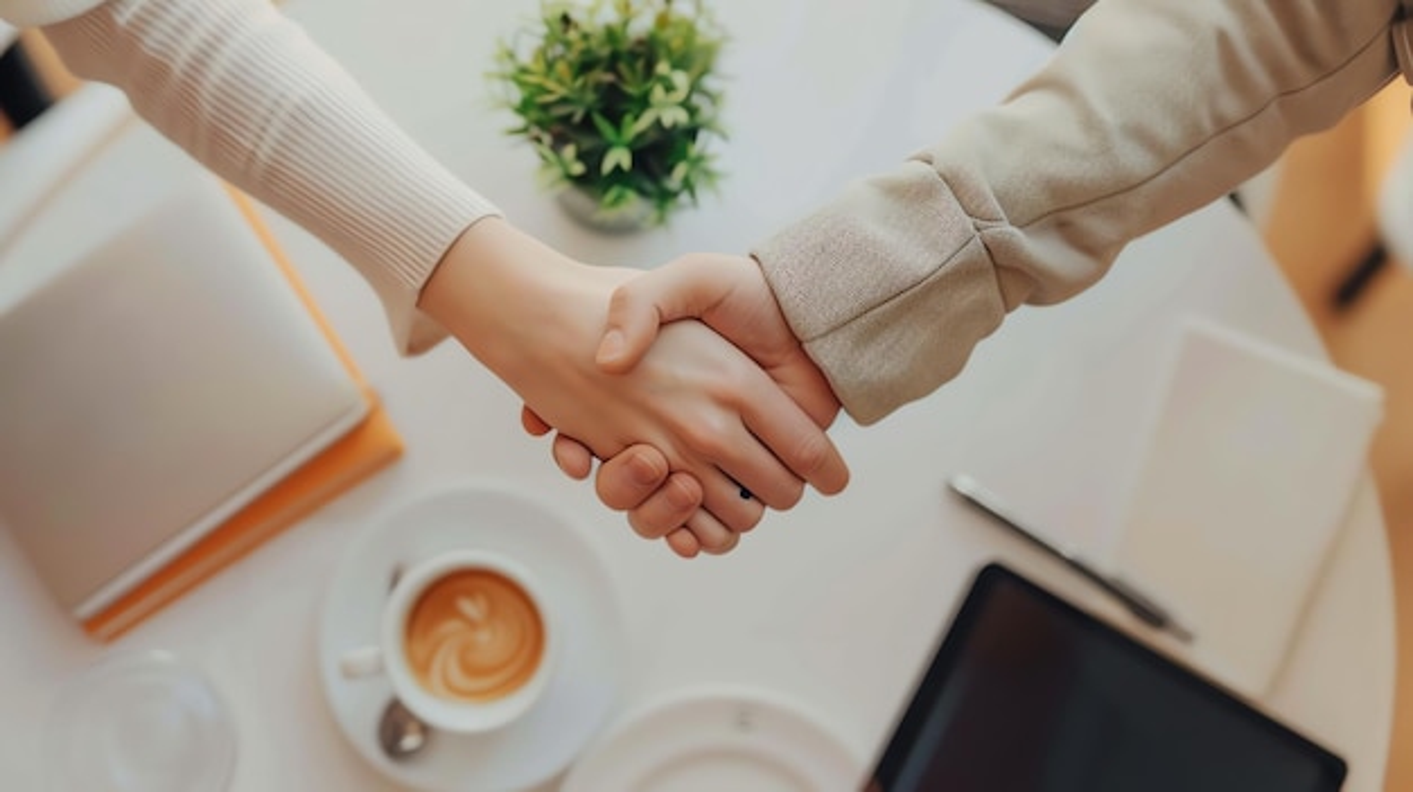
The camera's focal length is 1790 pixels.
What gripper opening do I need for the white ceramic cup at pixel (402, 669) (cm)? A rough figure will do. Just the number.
9
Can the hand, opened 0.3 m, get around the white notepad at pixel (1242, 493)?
yes
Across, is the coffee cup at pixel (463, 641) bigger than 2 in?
yes
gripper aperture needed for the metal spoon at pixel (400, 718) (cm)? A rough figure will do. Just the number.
3
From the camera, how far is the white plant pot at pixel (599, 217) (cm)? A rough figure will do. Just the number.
100
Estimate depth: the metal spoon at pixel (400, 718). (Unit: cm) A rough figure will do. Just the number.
95
